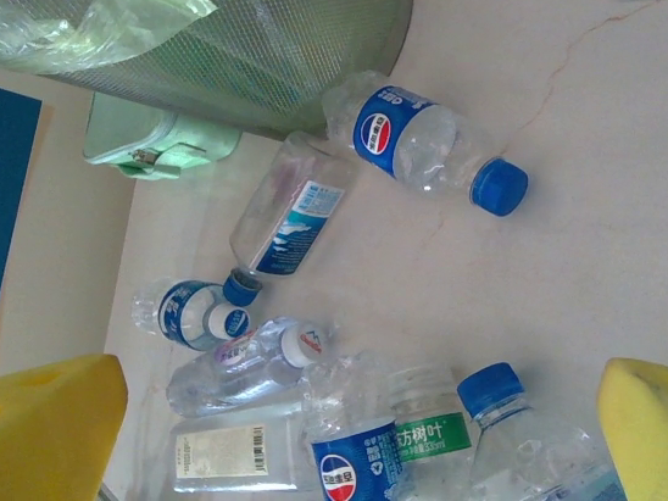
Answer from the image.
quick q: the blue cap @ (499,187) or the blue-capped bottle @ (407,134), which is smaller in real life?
the blue cap
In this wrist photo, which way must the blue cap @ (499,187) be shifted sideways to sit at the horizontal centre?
left
